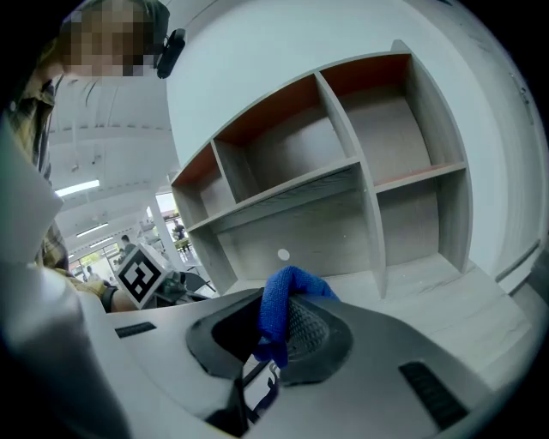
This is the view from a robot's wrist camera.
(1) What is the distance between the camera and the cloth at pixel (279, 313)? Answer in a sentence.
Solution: From the viewpoint of this photo, the cloth at pixel (279, 313) is 0.08 m away.
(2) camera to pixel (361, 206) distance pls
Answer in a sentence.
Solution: The estimated depth of pixel (361, 206) from the camera is 0.32 m.
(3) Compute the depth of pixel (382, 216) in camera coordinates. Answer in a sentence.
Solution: Pixel (382, 216) has a depth from the camera of 0.31 m.
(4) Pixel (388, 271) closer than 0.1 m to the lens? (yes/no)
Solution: No
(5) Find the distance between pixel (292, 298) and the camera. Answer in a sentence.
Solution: Pixel (292, 298) sits 0.08 m from the camera.
